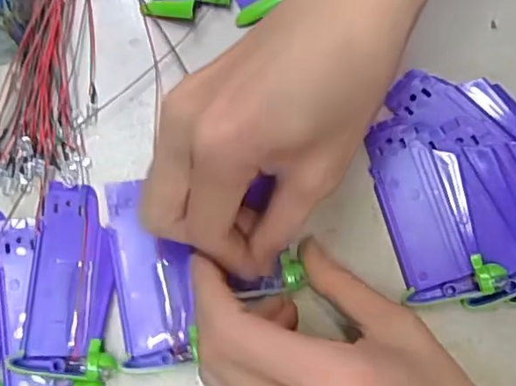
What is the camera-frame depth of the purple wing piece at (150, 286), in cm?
24.4
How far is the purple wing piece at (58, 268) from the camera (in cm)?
23.9
